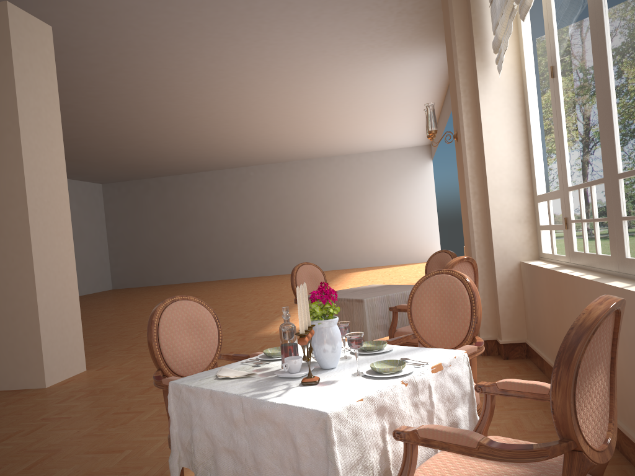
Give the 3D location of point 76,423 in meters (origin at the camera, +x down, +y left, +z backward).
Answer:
(1.27, 1.71, -3.90)

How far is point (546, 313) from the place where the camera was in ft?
12.4

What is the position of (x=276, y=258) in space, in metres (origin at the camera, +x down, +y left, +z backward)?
(0.51, 1.46, -19.77)

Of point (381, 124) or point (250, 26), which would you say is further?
point (381, 124)

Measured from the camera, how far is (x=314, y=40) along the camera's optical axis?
7939 millimetres

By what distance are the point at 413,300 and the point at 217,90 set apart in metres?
8.19

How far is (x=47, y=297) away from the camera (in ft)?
17.3

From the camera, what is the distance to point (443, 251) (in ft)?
16.5

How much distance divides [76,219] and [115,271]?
2.68 m

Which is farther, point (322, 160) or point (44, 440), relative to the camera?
point (322, 160)

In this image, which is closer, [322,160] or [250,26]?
[250,26]

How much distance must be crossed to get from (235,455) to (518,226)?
11.3 ft

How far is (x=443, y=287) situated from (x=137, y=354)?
475 cm

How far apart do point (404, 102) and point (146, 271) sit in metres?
12.5

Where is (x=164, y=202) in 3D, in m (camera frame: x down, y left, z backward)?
(-1.55, 5.67, -20.39)

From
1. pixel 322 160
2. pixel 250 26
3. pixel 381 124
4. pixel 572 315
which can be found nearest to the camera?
pixel 572 315

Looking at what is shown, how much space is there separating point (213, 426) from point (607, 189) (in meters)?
2.29

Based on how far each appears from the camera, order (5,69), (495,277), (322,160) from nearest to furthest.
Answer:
(495,277), (5,69), (322,160)

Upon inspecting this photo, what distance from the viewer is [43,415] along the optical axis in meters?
4.19

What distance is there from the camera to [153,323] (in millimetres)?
2480

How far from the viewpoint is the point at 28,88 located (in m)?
5.29

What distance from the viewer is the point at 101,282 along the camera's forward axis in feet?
66.0

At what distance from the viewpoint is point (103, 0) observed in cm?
610
